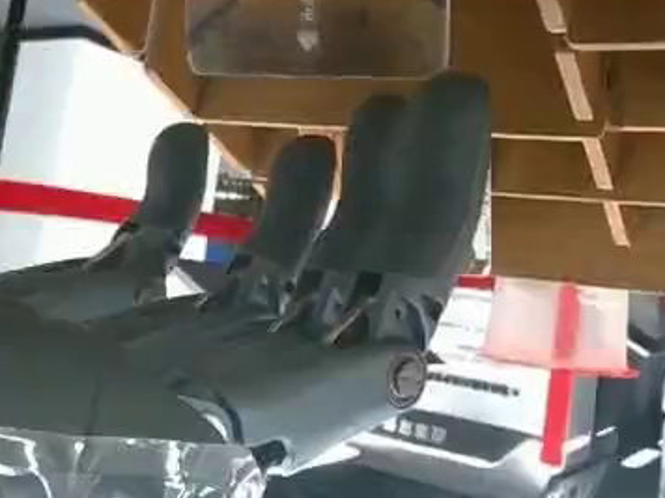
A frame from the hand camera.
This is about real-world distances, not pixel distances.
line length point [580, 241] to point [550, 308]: 26.2 cm
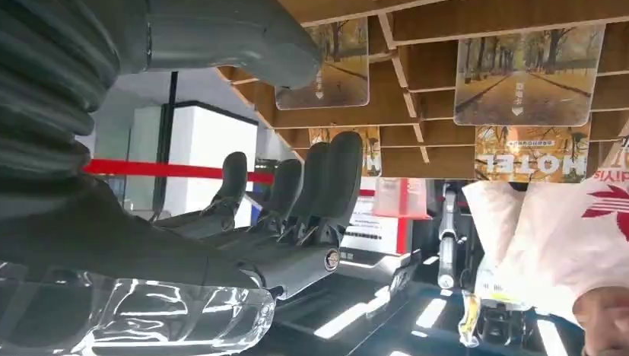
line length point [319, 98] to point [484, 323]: 211.4 cm
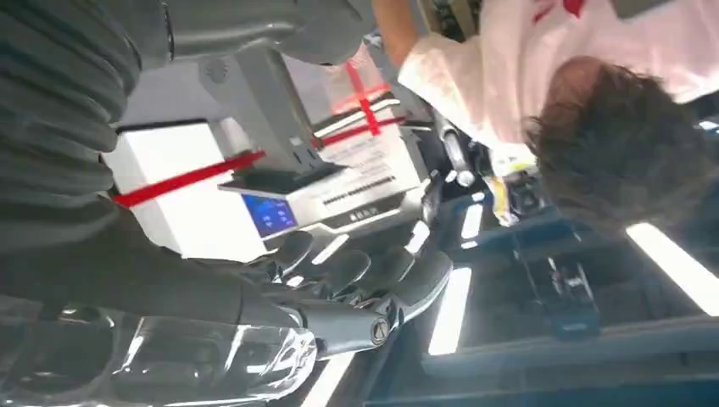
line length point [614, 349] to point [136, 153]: 324.7 cm
